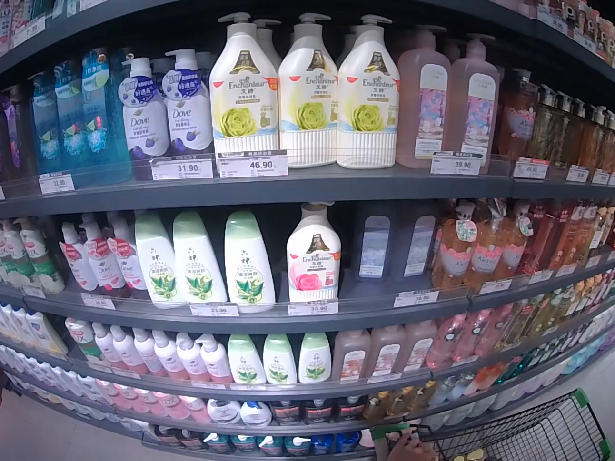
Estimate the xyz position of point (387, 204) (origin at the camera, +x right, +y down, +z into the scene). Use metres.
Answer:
(0.162, -0.052, 0.580)

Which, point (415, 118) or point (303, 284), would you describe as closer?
point (415, 118)

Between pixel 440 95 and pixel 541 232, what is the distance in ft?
1.66

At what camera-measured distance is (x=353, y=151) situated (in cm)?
43.6

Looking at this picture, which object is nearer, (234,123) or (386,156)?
(234,123)

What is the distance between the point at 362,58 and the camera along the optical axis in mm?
368

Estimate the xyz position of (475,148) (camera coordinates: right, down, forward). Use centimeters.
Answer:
(28.9, -13.7, 42.7)

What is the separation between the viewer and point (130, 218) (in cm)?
54.0

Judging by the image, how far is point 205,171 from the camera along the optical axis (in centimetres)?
40.9

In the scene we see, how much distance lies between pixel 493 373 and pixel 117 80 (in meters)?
1.44

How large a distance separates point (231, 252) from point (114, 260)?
0.936 ft

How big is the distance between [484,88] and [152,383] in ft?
3.68

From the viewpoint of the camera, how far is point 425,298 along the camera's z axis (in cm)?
58.4

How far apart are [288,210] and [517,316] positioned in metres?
0.83

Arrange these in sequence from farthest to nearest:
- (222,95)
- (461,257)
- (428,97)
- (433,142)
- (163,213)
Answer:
(461,257) > (163,213) > (433,142) > (428,97) > (222,95)

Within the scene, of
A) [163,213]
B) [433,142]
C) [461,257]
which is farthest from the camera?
[461,257]

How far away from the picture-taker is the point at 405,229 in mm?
595

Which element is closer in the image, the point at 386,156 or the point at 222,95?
the point at 222,95

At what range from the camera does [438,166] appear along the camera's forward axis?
0.43 meters

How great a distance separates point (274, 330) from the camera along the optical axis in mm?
658

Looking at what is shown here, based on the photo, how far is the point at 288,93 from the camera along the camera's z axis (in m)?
0.39

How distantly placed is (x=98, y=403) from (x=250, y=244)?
1.14 metres

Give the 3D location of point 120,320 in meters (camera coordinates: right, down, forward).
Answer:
(-0.504, 0.251, 0.648)
